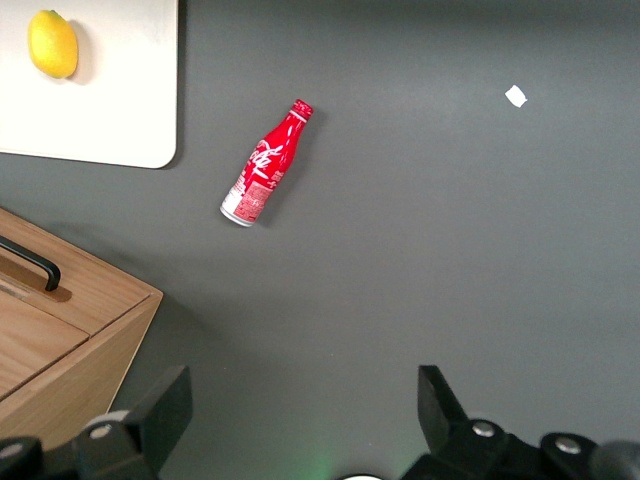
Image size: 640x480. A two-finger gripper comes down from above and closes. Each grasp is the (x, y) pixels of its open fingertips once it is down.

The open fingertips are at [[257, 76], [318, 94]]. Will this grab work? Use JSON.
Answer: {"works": false, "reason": "misses"}

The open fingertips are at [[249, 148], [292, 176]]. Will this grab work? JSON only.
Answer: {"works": true}

